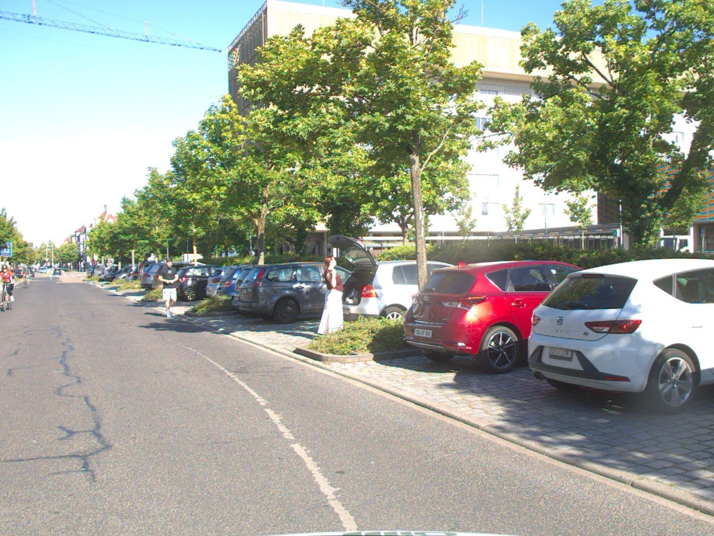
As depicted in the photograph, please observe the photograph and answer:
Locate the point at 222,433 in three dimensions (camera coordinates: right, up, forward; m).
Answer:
(-1.29, -1.50, 6.87)

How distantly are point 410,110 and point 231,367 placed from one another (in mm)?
4885

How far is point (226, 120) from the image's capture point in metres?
23.0

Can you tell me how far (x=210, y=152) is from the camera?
23.6 m

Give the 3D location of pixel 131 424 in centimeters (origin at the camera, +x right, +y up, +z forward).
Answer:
(-227, -150, 728)

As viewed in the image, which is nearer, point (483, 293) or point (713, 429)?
point (713, 429)

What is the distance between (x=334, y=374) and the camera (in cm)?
1071

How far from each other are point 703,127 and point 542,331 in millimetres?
12923

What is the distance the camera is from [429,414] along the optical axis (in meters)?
7.91

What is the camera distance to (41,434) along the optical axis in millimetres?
6908

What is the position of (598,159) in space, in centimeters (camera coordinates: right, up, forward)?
(697, 297, 2069)

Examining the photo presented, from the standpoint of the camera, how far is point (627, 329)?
7078 millimetres

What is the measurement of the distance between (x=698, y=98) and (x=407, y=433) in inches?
699

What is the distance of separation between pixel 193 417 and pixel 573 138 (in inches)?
677

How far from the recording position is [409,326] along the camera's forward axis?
10.6 metres

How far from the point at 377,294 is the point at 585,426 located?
7.51 m

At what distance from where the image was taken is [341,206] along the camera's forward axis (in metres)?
40.5

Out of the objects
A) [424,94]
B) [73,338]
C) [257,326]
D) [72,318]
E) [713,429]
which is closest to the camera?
[713,429]

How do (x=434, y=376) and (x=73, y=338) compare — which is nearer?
(x=434, y=376)

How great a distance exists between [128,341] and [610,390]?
11587 millimetres

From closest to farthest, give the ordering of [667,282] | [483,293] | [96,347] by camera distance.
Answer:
[667,282] → [483,293] → [96,347]

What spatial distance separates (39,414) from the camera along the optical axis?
7966mm

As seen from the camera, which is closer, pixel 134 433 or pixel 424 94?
pixel 134 433
